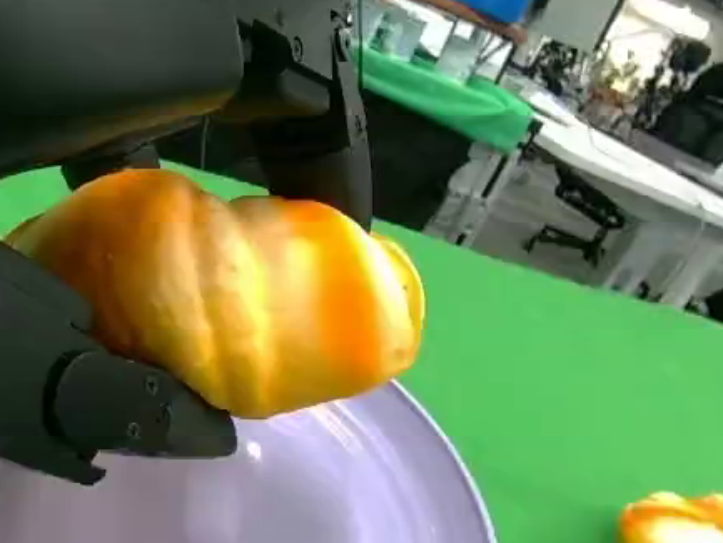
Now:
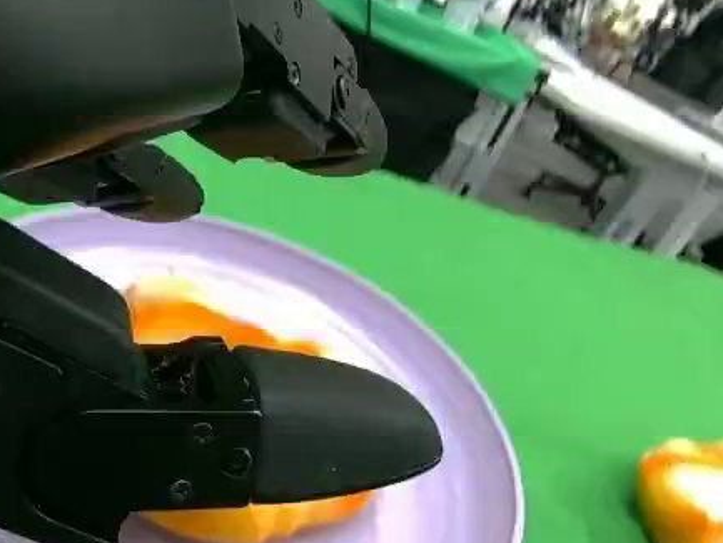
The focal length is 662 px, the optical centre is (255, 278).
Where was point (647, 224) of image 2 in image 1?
[647, 276]
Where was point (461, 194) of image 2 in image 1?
[456, 244]
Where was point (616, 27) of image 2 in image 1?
[616, 85]
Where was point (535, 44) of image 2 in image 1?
[529, 96]
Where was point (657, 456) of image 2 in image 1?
[638, 509]
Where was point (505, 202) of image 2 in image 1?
[502, 253]
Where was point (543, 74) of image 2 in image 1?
[536, 124]
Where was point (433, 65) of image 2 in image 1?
[425, 116]
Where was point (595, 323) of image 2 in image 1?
[582, 370]
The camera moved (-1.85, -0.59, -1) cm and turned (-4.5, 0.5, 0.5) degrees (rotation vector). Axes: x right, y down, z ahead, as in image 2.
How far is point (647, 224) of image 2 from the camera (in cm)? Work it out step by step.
Match in image 1: (647, 276)
Lens distortion: small
Corrected for the turn = (647, 276) rotated by (4.5, -0.5, -0.5) degrees = (640, 221)
Disparity in x = 640 - 647 = -7 px, too small to triangulate
Depth by eye ≈ 115.5 cm
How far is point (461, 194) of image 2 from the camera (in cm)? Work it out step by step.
Match in image 1: (456, 244)
Lens distortion: small
Corrected for the turn = (456, 244) rotated by (4.5, -0.5, -0.5) degrees = (451, 190)
Disparity in x = 451 - 461 = -10 px
Pixels from centre = 451 - 255 = 196 px
Depth = (focal length × move right - pixels from centre × move ahead) / disparity = (662 × (-1.85) - 196 × (-1)) / (-10) = (-1224.7 - (-196)) / (-10) = -1028.7 / (-10) = 102.9 cm
